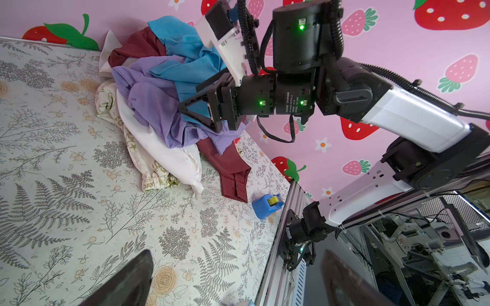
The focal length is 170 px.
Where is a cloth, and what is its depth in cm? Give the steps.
Pixel: (142, 45)
Endpoints: (112, 51), (159, 40)
Size in pixels = √((159 − 112)² + (51 − 40)²) = 48 px
Physical size ≈ 10.3 cm
Depth = focal length × physical size ÷ size in pixels = 170 × 10.3 ÷ 48 = 36.5 cm
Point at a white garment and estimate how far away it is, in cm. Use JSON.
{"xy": [179, 160], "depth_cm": 36.2}
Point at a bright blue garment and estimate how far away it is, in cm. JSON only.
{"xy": [177, 35], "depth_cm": 40.9}
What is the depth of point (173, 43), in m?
0.384
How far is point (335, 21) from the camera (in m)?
0.173
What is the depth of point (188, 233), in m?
0.357
